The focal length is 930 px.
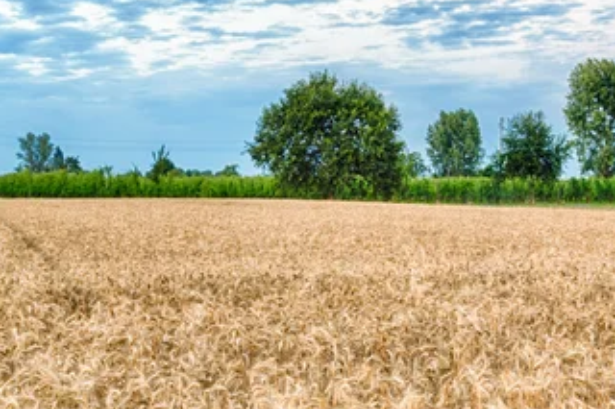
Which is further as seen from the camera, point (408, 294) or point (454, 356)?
point (408, 294)

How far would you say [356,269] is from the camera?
19.1 metres

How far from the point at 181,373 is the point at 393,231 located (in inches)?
1017

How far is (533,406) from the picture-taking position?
6952 millimetres

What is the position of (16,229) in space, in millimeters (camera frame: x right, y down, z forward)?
(-11464, 1000, 38474)

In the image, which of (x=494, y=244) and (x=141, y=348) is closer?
(x=141, y=348)

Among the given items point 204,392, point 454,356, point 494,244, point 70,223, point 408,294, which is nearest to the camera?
point 204,392

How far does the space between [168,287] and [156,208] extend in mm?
48500

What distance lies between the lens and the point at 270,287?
54.9 ft

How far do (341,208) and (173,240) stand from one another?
112 ft

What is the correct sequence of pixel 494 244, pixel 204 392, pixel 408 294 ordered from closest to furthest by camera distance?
1. pixel 204 392
2. pixel 408 294
3. pixel 494 244

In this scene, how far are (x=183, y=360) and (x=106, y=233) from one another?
24.9 m

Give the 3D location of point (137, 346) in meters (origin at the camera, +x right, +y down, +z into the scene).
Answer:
(-1.71, 1.44, 9.70)

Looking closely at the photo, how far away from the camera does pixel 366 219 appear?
143 ft

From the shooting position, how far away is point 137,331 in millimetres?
10521

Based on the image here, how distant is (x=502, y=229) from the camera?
35498mm

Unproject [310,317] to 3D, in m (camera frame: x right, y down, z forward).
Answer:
(0.04, 1.48, 12.28)

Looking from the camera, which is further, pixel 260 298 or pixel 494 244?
pixel 494 244

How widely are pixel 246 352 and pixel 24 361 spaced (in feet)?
7.18

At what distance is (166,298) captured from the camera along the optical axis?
49.8 ft

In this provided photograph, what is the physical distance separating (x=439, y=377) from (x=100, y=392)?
2990 millimetres

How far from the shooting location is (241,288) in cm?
1660

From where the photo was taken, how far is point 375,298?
14815mm
